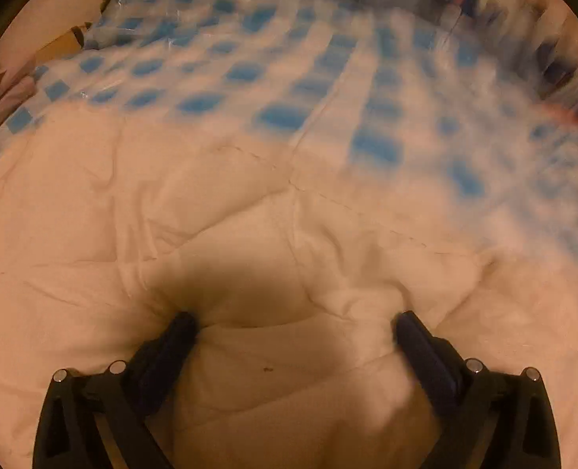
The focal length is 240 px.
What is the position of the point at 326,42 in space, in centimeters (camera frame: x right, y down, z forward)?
(7.7, -42.1, 40.5)

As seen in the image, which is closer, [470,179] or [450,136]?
[470,179]

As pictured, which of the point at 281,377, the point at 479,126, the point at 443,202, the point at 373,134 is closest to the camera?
the point at 281,377

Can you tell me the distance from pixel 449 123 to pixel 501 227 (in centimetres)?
20.0

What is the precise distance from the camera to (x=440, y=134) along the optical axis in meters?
0.262

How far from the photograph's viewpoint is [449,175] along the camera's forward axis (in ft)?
0.690

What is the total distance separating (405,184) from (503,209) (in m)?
0.132

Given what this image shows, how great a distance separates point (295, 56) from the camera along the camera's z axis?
0.371m

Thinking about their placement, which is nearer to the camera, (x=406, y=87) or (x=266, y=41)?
(x=406, y=87)

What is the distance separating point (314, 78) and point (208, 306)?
0.361 m

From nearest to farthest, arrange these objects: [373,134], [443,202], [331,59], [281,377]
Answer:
1. [281,377]
2. [443,202]
3. [373,134]
4. [331,59]

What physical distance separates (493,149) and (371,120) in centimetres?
22.4

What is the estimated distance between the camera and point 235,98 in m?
0.244

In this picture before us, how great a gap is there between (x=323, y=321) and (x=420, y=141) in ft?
0.794

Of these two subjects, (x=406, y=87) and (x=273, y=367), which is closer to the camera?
(x=273, y=367)

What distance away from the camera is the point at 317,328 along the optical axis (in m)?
0.117

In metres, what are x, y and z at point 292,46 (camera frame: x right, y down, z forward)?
(0.005, -0.389, 0.394)

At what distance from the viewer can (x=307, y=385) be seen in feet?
0.327

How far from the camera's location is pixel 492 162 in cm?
24.5

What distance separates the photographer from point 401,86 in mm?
339

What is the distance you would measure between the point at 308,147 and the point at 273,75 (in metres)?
0.202

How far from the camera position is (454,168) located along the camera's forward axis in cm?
21.9

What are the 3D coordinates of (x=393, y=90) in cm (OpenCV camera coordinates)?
(17.0, -24.3, 32.8)
